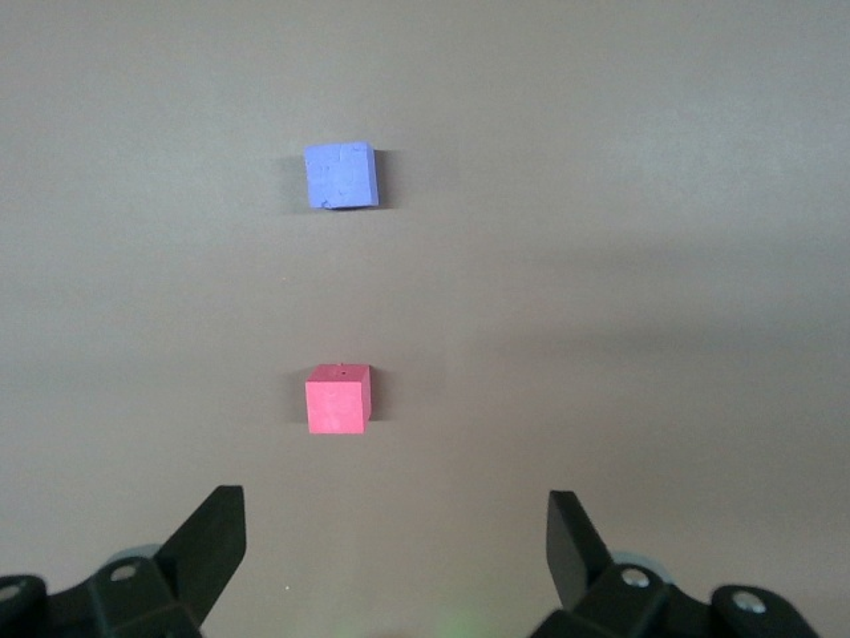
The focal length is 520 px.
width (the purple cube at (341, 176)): 2.7 inches
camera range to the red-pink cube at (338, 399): 21.5 inches
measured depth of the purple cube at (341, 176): 19.5 inches
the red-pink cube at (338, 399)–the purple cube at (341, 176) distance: 9.0 inches
